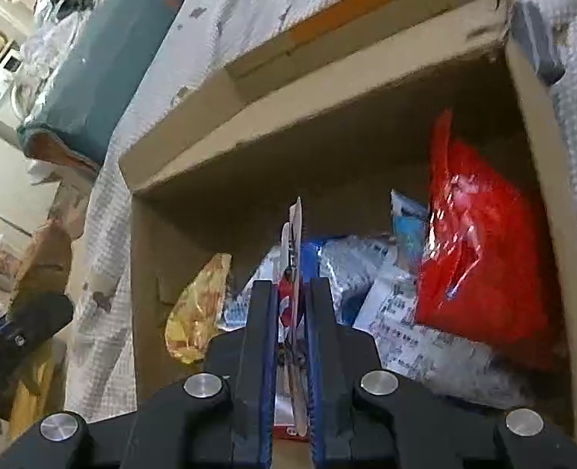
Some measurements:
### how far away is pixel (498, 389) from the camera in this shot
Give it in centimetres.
19.6 centimetres.

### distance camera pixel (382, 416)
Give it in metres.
0.076 metres.

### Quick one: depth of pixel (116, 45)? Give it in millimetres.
669 millimetres.

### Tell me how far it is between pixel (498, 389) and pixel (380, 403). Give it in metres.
0.151 metres.

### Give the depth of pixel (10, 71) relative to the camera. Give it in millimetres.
2487 millimetres.

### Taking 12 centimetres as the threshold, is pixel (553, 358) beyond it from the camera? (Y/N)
Y.

